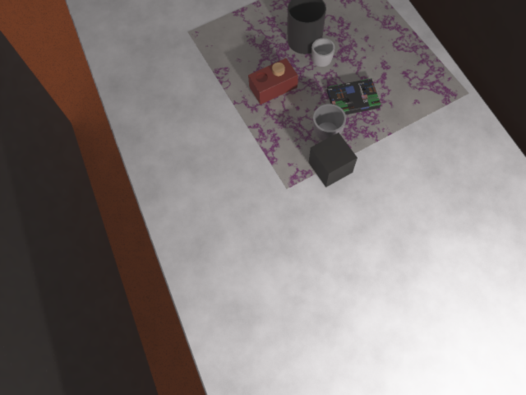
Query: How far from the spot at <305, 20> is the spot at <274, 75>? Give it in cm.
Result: 13.2 cm
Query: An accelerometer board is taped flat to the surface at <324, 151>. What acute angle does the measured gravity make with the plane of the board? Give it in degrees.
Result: 90°
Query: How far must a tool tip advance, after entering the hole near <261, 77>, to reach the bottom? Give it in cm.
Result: 0.5 cm
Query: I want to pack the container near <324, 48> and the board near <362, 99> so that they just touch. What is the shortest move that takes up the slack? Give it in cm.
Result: 4.4 cm
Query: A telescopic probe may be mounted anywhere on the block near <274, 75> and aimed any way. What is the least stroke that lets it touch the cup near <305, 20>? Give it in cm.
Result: 3.9 cm
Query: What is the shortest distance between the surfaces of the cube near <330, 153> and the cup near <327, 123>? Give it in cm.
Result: 0.7 cm
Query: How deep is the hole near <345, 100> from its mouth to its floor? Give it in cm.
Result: 0.5 cm
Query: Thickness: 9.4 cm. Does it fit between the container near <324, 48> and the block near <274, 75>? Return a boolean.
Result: False
